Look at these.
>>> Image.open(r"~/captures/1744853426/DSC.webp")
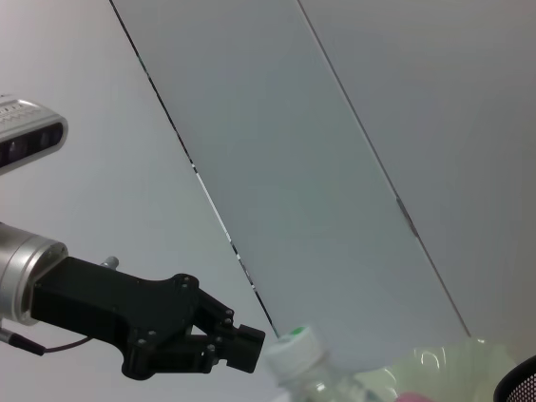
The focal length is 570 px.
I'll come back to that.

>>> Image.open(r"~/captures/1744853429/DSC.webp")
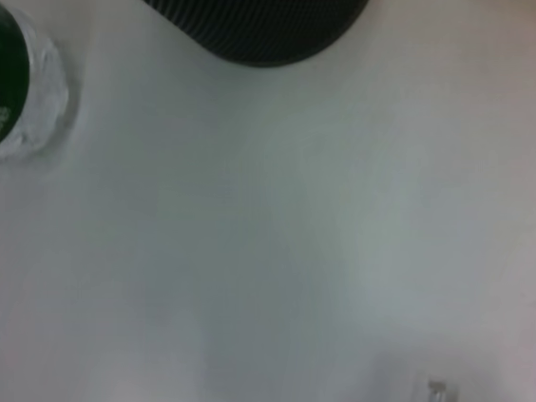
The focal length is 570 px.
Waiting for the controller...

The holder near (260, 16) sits 15.9 cm from the camera.
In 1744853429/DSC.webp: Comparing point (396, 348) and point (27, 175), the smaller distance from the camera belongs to point (396, 348).
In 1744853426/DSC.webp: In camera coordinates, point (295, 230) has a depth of 79.9 cm.
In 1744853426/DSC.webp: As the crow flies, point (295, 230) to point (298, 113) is 17.6 cm.
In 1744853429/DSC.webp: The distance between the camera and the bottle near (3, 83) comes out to 18.2 cm.
